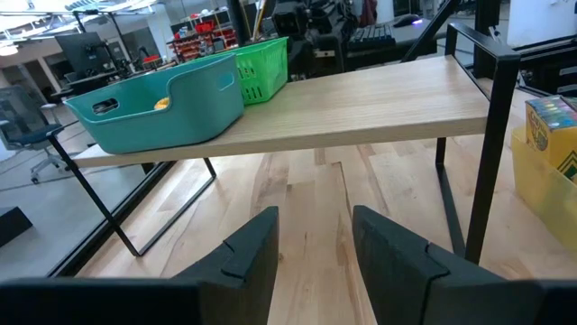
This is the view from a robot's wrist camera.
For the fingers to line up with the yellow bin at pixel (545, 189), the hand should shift 216mm right.
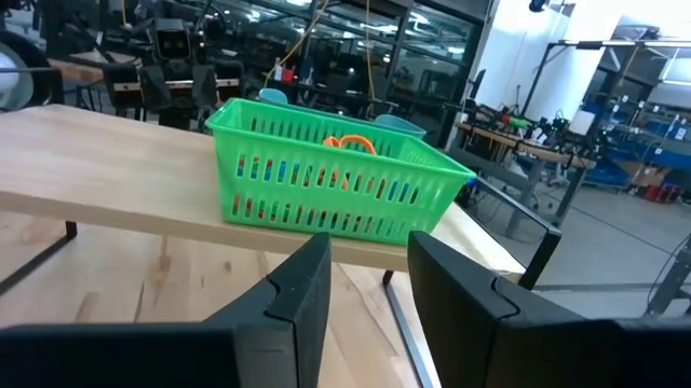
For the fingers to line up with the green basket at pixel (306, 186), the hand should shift 31mm left.
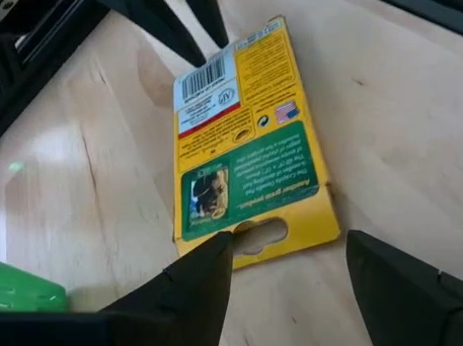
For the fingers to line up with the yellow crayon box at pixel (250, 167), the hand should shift 15mm left.
